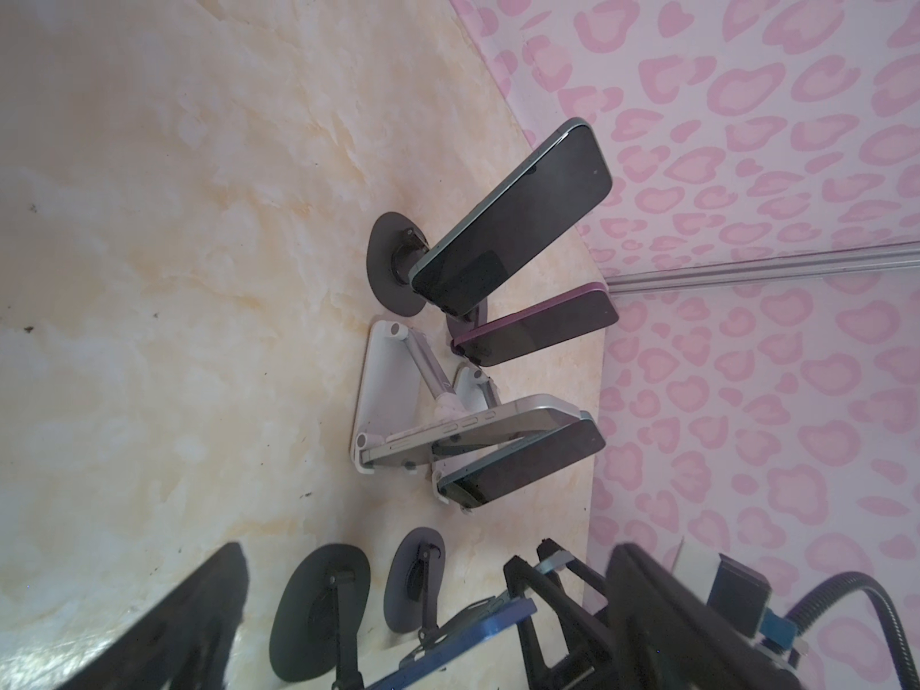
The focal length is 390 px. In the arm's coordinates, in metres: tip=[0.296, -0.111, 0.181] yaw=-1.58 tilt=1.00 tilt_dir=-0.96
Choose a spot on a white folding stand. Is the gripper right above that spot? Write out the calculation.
White folding stand: at (375, 383)
Spot straight below the gripper: (160, 461)
Error right in the picture ≈ 0.148 m
Error up in the picture ≈ 0.032 m
Picture right, in the arm's axes = (cos(yaw), sin(yaw)) = (cos(-1.58), sin(-1.58)) = (-0.009, -1.000)
Picture up, in the arm's axes = (-sin(yaw), cos(yaw)) = (1.000, -0.009)
Move = error right × picture right + error up × picture up = 0.148 × (-0.009, -1.000) + 0.032 × (1.000, -0.009) = (0.031, -0.148) m
New position = tip + move = (0.296, -0.111) + (0.031, -0.148) = (0.327, -0.259) m
Length of the move = √(0.031² + (-0.148)²) = 0.151 m
Lined up (within 0.02 m)? 0.151 ≥ 0.02, so no
